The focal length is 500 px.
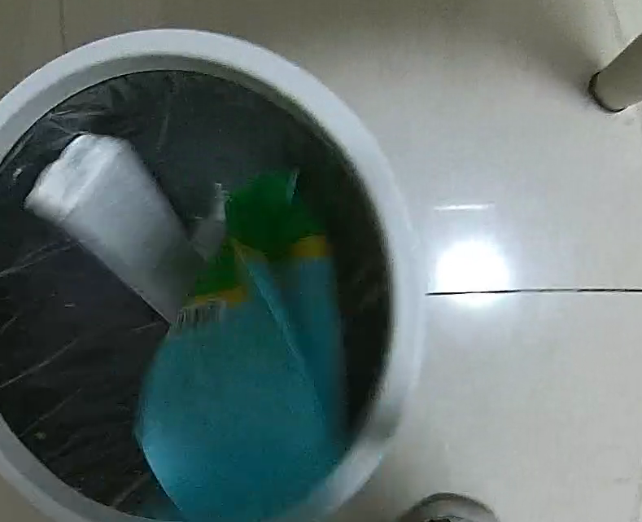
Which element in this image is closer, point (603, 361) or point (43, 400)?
point (43, 400)

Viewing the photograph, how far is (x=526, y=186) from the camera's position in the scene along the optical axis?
1.342 ft

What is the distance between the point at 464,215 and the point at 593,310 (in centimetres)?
14.3

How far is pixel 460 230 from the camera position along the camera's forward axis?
1.374 ft

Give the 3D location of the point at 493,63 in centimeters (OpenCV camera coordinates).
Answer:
(15.9, -18.1, 41.0)

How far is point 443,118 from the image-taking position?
0.42 metres

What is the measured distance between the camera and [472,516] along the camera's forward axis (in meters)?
0.39

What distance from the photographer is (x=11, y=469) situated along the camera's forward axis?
0.20 m

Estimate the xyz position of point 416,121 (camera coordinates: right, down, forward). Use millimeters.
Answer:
(85, -122, 421)

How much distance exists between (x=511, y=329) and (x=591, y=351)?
82mm

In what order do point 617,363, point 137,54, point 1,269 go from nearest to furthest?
point 137,54, point 1,269, point 617,363

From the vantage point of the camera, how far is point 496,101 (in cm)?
41.1

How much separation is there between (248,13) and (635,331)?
449 mm

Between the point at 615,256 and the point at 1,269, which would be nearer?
the point at 1,269

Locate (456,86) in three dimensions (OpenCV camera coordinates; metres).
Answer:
(0.123, -0.156, 0.416)

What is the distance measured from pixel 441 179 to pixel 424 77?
3.60 inches

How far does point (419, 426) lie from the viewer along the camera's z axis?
42.5 cm

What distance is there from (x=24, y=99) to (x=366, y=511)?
430 mm

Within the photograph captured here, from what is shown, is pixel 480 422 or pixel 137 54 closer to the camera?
pixel 137 54

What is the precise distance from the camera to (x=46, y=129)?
0.25m

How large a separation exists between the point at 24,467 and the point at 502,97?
0.45 m

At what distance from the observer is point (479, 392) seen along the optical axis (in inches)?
16.45

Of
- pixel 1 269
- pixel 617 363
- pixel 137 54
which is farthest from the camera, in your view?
pixel 617 363
